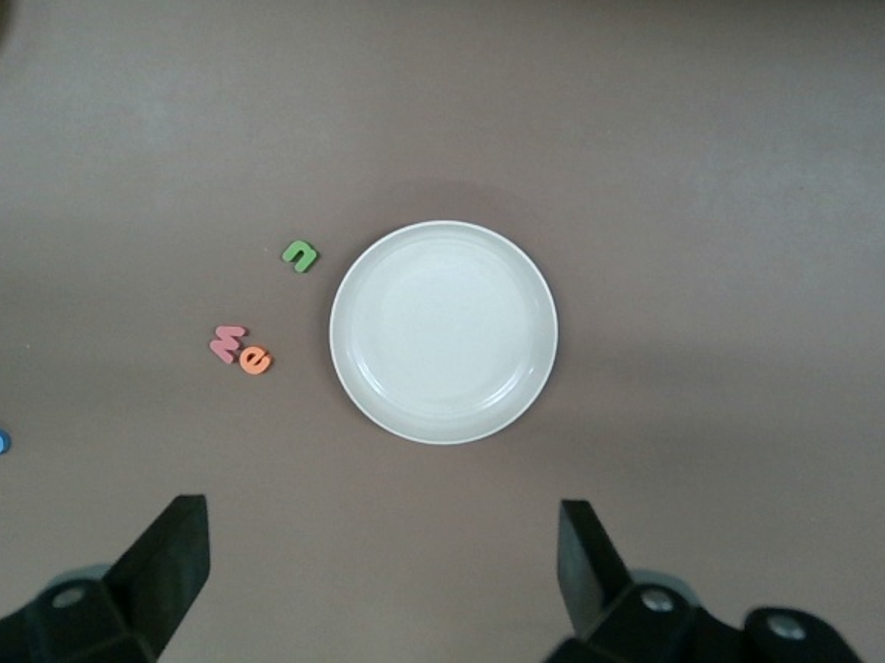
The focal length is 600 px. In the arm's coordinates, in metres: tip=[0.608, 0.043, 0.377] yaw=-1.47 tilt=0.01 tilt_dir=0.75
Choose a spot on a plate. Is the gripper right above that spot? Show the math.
Plate: at (443, 330)
Spot straight below the gripper: (414, 317)
Offset right in the picture: about 0.026 m
Offset up in the picture: about -0.013 m
Picture right, in the arm's axes = (cos(yaw), sin(yaw)) = (cos(-1.47), sin(-1.47)) = (0.101, -0.995)
Picture up, in the arm's axes = (-sin(yaw), cos(yaw)) = (0.995, 0.101)
Move = offset right * picture right + offset up * picture up = 0.026 * (0.101, -0.995) + (-0.013) * (0.995, 0.101) = (-0.010, -0.027) m
Target = tip + move = (0.608, 0.043) + (-0.010, -0.027) = (0.598, 0.016) m
Length of the move = sqrt((-0.010)^2 + (-0.027)^2) = 0.029 m
Lined up (within 0.02 m)? 0.029 >= 0.02, so no
